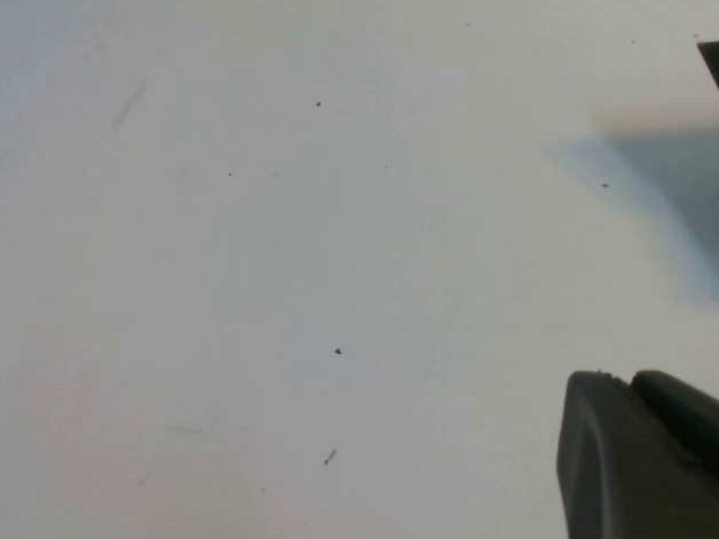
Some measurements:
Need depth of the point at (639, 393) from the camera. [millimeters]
102 mm.

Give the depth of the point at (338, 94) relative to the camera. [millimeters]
492 mm.

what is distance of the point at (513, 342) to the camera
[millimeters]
311 mm.

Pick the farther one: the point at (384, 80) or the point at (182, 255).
The point at (384, 80).

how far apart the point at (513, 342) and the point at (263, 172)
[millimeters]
202 mm.

